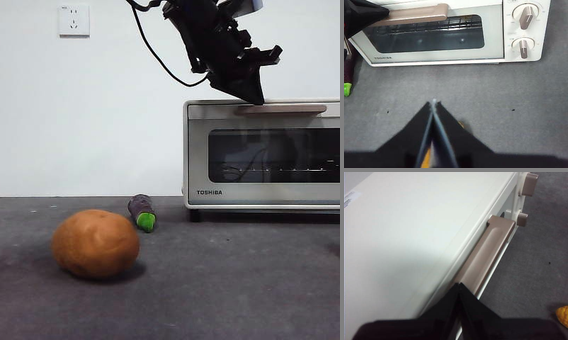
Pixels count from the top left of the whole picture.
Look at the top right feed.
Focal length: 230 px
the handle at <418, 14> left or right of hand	left
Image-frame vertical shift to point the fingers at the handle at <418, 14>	up
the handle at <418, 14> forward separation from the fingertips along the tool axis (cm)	23.9
